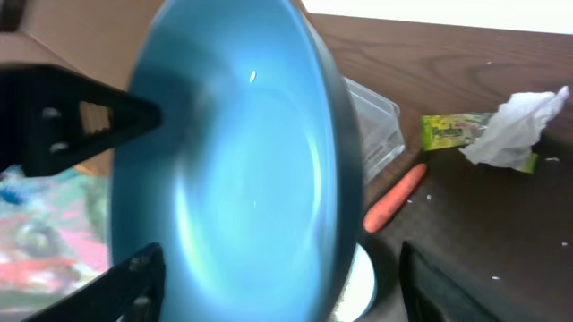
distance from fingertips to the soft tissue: 40 centimetres
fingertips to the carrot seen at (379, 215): 37 centimetres
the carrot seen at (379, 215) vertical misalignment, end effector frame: down 18 centimetres
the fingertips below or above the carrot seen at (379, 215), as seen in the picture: below
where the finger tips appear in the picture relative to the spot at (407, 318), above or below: above
